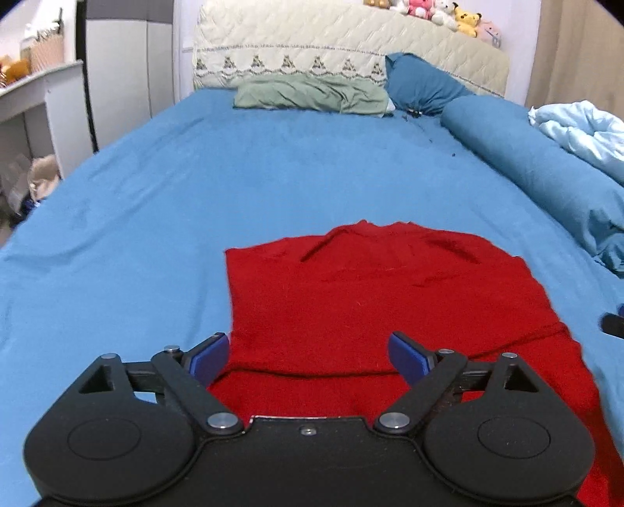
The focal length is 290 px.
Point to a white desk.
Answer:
(35, 101)

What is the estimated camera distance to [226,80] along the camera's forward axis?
3.826ft

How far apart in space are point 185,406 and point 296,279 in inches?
9.70

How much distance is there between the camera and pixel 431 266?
34.2cm

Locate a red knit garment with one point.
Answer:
[382,300]

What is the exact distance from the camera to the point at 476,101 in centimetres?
77.6

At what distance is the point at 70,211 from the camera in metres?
0.363

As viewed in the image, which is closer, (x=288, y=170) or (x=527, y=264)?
(x=527, y=264)

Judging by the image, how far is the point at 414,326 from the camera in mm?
271

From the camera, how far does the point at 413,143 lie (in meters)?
0.767

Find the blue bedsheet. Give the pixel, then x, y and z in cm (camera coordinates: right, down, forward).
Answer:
(234, 187), at (-12.6, -14.1, 46.4)

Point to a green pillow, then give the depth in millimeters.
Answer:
[312,95], 950 millimeters

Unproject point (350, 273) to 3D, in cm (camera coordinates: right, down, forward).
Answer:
(4.7, 0.4, 32.3)

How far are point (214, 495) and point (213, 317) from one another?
0.243 meters

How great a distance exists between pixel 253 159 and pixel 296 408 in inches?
19.61

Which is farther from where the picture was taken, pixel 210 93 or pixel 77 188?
pixel 210 93

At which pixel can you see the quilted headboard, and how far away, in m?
(351,50), 1.109 m

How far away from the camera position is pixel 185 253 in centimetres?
33.3

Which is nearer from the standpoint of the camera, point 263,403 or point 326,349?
point 263,403

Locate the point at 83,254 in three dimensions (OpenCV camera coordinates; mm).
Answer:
(-310, -23, 310)

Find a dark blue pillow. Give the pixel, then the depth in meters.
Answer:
[421, 87], 1.085 meters

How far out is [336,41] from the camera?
1.082m

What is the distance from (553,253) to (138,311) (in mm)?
660
